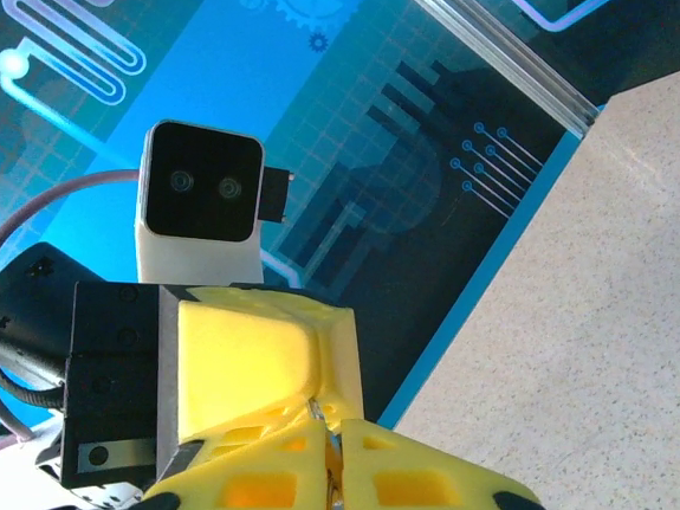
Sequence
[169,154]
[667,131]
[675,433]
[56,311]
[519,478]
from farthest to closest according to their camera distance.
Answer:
[667,131], [519,478], [675,433], [56,311], [169,154]

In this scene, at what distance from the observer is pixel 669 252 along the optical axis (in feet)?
1.526

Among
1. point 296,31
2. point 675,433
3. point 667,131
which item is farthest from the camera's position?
point 296,31

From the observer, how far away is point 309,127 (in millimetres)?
745

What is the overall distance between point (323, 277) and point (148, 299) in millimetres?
602

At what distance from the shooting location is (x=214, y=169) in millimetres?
178

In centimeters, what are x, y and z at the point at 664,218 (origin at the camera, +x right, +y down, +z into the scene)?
(34.4, -3.9, 49.9)

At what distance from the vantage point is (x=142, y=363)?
155 millimetres

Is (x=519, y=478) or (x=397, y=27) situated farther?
(x=397, y=27)

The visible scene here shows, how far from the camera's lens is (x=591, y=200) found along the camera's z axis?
0.628 meters

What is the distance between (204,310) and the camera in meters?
0.110

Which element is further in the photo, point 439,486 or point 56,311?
point 56,311

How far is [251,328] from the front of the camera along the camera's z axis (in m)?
0.105

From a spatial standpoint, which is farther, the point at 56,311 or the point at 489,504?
the point at 56,311

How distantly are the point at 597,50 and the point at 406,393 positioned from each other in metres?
0.600

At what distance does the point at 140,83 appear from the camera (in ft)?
2.266

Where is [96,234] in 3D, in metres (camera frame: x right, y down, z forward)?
(-0.364, -0.030, 0.679)

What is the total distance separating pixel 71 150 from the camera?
0.674m

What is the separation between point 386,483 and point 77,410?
0.121 m

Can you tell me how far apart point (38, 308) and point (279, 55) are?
0.626 m

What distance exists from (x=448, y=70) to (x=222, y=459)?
2.667 feet

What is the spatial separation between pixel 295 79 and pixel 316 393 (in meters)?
0.711

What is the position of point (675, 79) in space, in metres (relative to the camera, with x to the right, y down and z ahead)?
(0.446, -0.232, 0.630)
